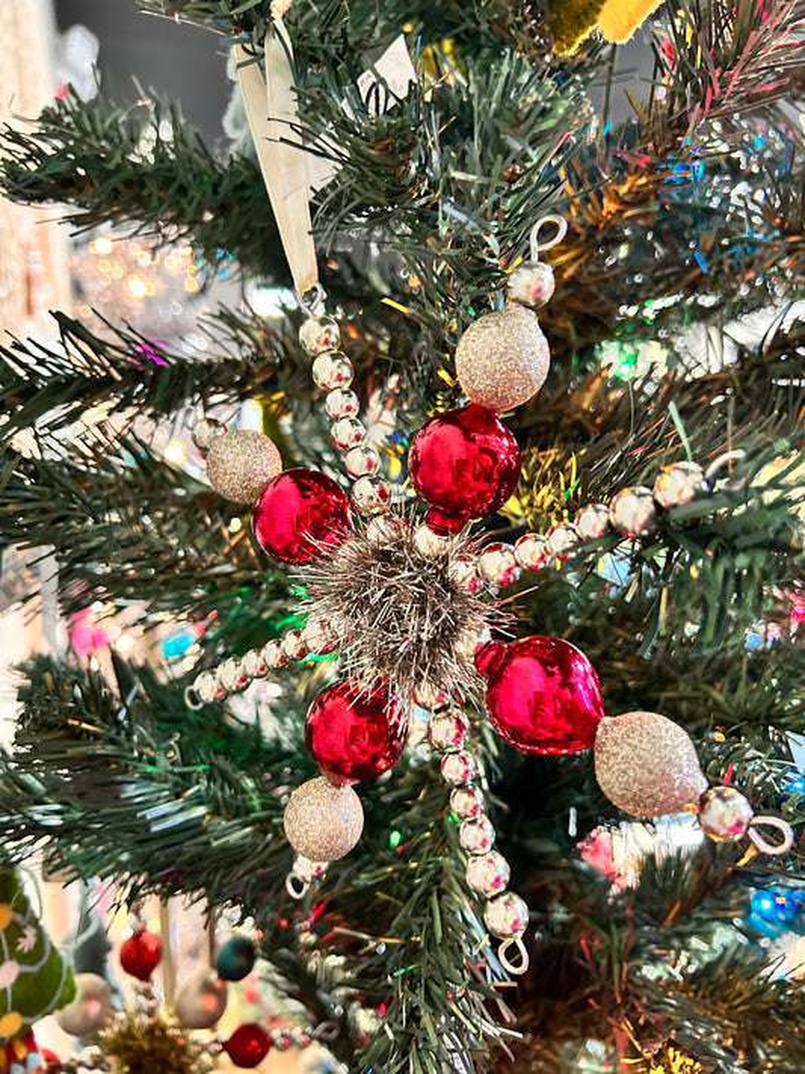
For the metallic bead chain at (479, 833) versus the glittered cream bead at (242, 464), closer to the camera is the metallic bead chain.
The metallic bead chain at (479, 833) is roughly 7 mm across.
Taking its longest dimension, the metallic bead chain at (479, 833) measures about 57 mm.
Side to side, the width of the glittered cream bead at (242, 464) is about 17 mm.
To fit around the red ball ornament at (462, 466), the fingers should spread 21 mm.
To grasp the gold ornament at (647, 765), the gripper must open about 18 mm.
